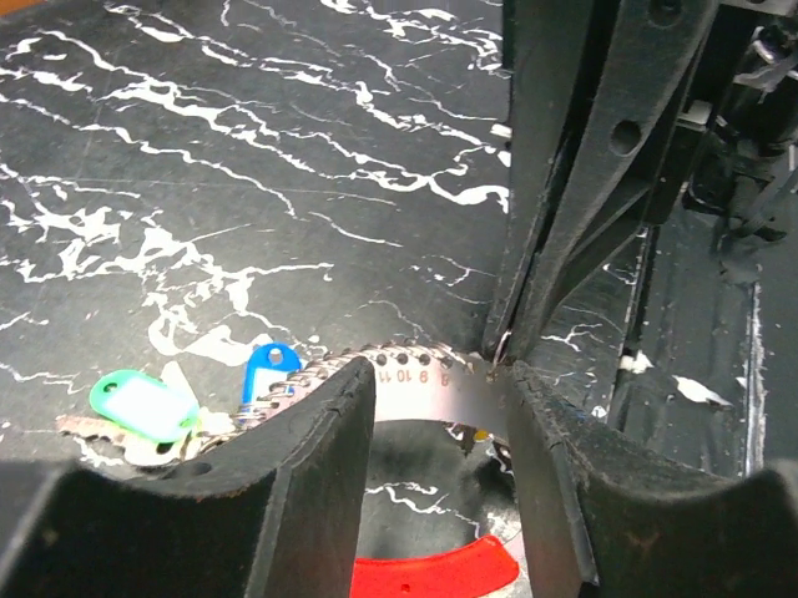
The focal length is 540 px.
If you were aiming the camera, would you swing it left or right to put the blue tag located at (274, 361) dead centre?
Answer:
Left
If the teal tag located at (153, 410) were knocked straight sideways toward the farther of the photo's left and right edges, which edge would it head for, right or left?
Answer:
Right
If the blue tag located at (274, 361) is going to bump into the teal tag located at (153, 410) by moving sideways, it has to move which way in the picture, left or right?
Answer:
Left
